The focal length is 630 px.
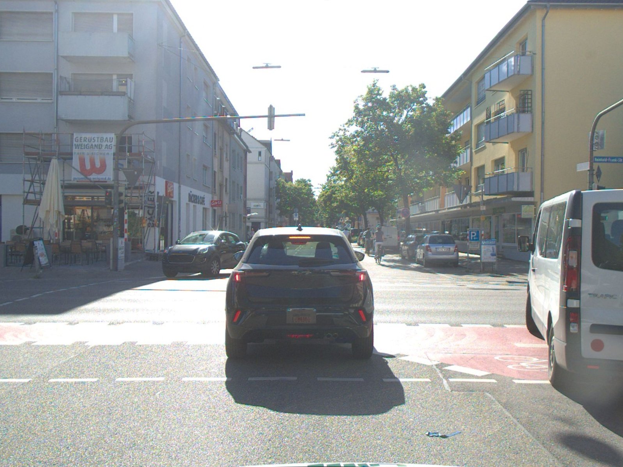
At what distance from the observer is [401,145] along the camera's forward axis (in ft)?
118

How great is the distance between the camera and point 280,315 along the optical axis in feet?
22.0

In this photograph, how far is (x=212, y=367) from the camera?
7.10 metres

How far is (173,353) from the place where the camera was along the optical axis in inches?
314

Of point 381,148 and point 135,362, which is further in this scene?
point 381,148

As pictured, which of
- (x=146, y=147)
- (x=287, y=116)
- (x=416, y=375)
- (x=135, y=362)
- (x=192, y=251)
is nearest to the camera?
(x=416, y=375)

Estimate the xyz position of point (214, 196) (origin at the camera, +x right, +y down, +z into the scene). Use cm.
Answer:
(-748, -275, 4886)

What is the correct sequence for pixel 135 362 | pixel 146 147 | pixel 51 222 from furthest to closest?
pixel 146 147, pixel 51 222, pixel 135 362

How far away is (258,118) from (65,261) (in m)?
10.6

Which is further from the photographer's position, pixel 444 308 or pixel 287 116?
pixel 287 116

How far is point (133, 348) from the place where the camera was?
8.33 meters

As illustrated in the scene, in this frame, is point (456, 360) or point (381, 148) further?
point (381, 148)

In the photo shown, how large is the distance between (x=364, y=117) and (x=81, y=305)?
92.4 ft

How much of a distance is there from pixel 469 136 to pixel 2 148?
3305cm

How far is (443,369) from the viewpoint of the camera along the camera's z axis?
7.05 meters

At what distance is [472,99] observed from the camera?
1701 inches

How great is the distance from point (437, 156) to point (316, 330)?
3424 centimetres

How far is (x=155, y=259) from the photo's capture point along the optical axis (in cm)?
2942

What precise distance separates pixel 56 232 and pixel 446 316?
21430 mm

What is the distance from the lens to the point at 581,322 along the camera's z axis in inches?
222

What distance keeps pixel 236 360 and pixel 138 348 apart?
1.75 m

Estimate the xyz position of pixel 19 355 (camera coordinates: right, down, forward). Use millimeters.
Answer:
(-3643, 1456, 7924)

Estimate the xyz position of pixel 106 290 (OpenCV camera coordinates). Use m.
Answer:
(-5.12, 1.34, 15.81)
